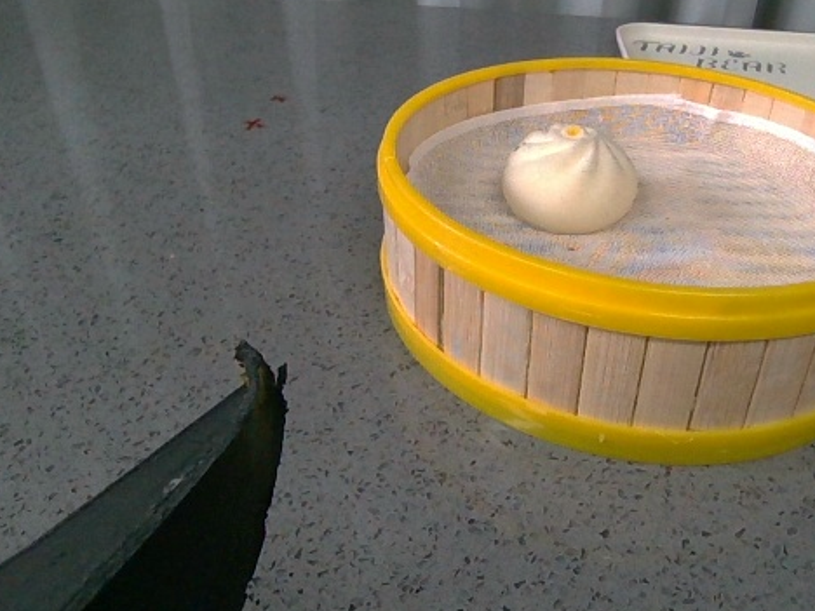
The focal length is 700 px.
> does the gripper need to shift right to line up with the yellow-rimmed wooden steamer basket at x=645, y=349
Yes
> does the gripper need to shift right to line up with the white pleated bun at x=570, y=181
Yes
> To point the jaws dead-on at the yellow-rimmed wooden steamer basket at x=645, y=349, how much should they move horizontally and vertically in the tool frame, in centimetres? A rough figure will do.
Right by 3 cm, down by 6 cm
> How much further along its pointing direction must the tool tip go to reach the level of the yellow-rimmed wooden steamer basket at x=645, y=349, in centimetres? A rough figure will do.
Approx. 8 cm
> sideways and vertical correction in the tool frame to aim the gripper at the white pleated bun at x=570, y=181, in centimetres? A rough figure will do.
Right by 2 cm, down by 5 cm
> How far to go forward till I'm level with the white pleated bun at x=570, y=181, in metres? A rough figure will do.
Approx. 0.18 m
